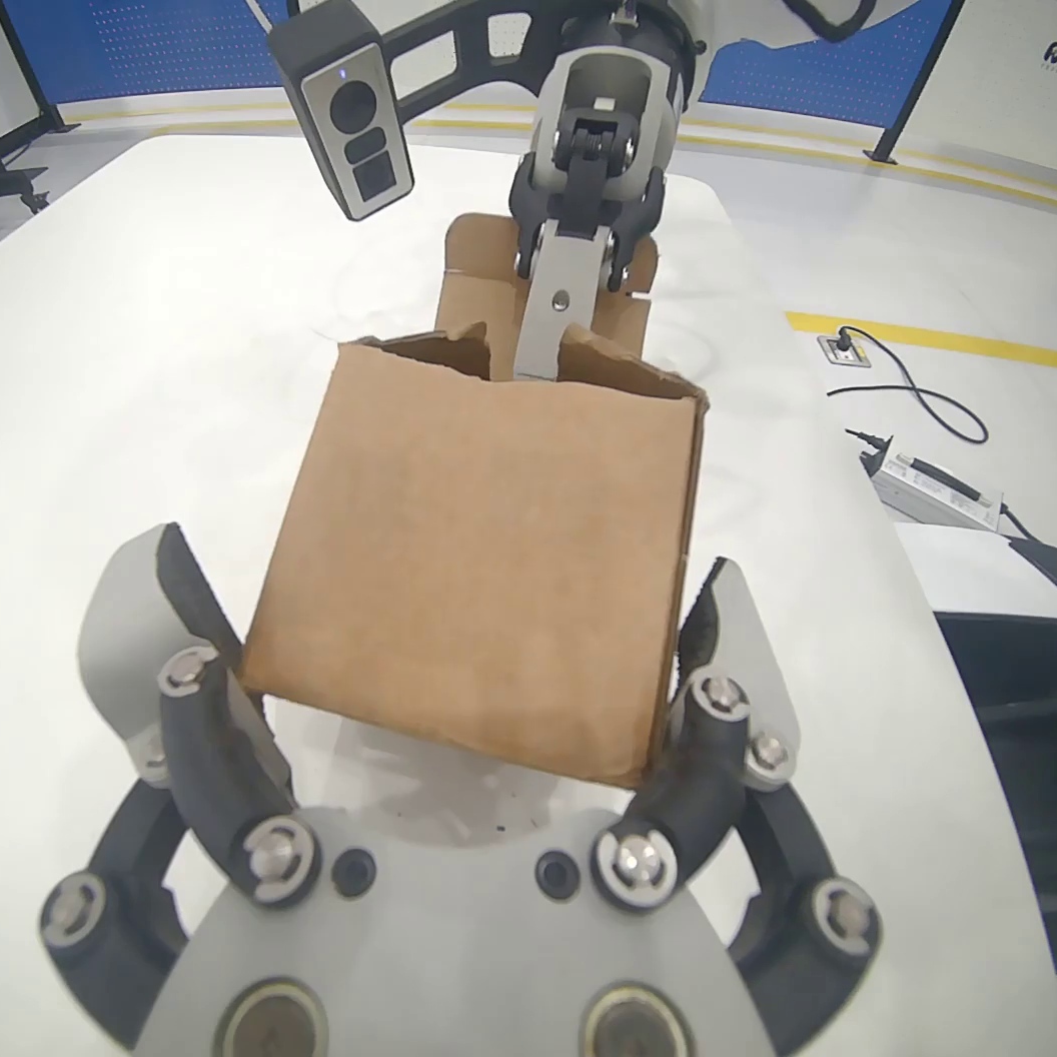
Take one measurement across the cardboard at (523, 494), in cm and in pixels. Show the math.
True size: about 8.5 cm
Opposite edges: (312, 435), (687, 541)
Size in pixels = sqrt((687 - 312)^2 + (541 - 435)^2) = 390 px
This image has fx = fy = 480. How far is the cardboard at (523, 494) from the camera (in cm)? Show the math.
Distance from the camera = focal length * true size / size in pixels = 480 * 8.5 / 390 = 10.5 cm
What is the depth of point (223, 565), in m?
0.194
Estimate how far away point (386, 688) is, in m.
0.091
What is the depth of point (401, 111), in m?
0.192
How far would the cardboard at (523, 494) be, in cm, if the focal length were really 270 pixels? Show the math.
Distance from the camera = focal length * true size / size in pixels = 270 * 8.5 / 390 = 5.9 cm
